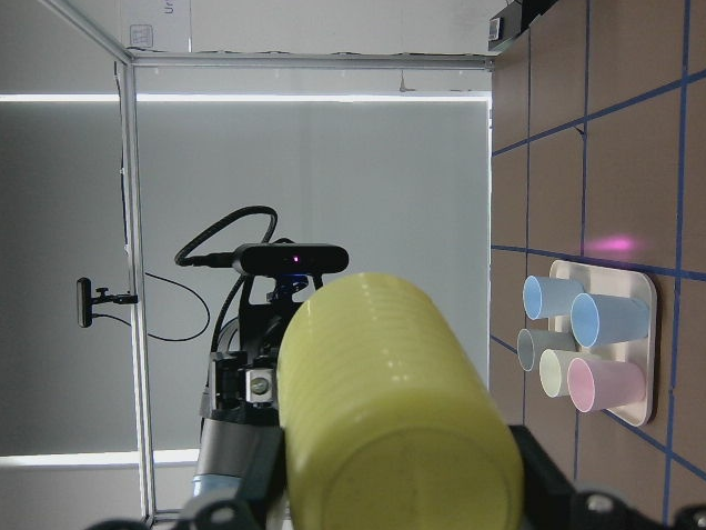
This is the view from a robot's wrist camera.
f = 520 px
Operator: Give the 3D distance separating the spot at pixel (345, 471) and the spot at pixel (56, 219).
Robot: 247.5 cm.
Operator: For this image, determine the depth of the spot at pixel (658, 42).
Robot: 67.8 cm.
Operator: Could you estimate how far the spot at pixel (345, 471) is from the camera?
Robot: 11.1 cm.
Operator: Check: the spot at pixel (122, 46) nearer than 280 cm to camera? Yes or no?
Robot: Yes.
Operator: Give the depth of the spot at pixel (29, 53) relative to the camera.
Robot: 211.0 cm.
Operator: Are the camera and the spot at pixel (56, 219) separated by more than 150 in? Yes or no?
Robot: No.
